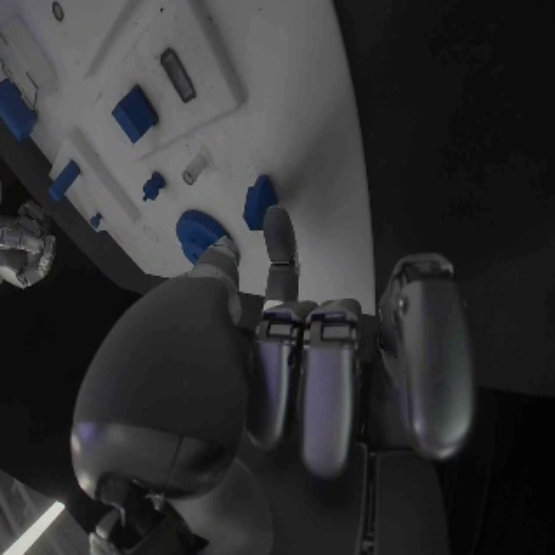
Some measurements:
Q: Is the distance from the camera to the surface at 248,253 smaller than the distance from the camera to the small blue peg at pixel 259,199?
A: no
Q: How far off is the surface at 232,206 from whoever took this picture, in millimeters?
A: 163 millimetres
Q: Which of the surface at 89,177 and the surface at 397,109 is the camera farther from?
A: the surface at 89,177
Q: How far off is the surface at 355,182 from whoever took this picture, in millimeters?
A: 115 millimetres
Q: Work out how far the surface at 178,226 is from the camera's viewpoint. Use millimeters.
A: 185 millimetres
